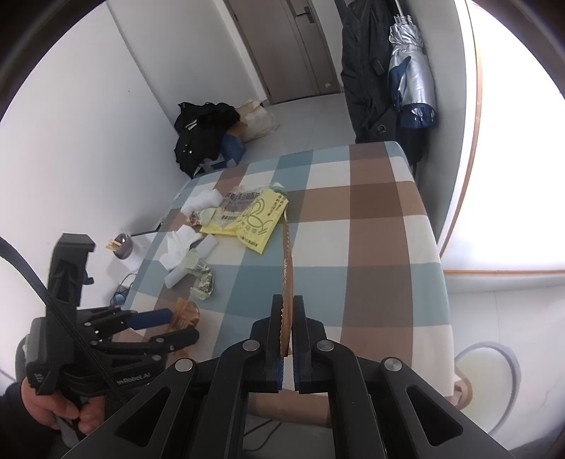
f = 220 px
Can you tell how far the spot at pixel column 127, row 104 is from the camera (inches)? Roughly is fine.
30
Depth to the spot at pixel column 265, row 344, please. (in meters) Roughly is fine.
0.08
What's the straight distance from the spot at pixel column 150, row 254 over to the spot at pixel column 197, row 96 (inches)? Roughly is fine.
62
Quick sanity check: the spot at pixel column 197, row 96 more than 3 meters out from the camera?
No
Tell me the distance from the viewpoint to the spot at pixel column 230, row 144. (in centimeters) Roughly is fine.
130
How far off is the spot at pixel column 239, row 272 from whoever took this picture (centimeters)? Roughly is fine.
26
